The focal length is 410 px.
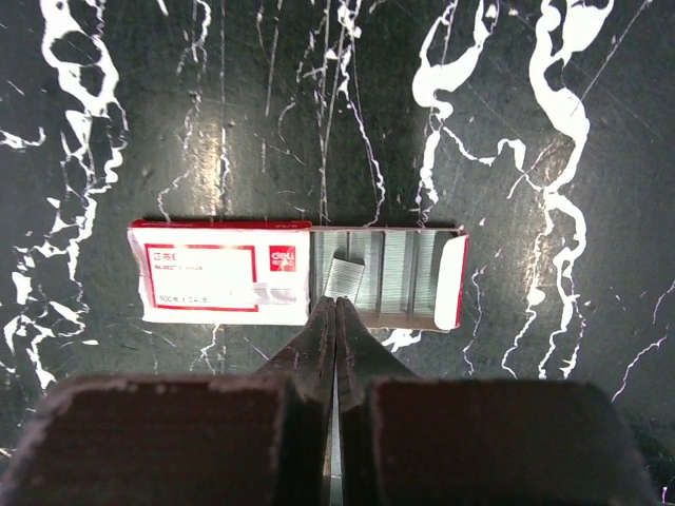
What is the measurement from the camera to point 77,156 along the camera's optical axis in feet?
0.511

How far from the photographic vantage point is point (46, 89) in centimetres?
14.8

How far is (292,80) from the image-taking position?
14.5 centimetres

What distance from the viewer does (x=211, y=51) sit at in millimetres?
143

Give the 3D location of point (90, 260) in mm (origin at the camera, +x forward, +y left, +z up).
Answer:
(168, 103, -1)

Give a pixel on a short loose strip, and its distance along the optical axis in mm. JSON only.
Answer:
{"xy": [344, 277], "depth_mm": 160}

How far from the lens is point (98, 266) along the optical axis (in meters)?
0.169

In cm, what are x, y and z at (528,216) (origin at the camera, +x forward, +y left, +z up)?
(15.7, -7.1, 1.6)

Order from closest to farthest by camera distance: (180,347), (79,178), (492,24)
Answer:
1. (492,24)
2. (79,178)
3. (180,347)

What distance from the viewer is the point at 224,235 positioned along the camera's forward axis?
5.99 inches

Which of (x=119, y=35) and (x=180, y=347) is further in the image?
(x=180, y=347)

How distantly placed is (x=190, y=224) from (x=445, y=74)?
10.9cm

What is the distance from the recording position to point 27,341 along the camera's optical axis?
18.1 centimetres

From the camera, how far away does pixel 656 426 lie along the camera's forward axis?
184mm

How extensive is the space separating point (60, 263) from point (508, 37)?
192 millimetres

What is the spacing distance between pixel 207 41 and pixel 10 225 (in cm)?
10.9

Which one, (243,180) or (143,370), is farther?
(143,370)

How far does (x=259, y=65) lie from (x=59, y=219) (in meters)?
0.101

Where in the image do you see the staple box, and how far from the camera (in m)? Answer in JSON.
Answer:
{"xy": [222, 276], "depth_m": 0.157}
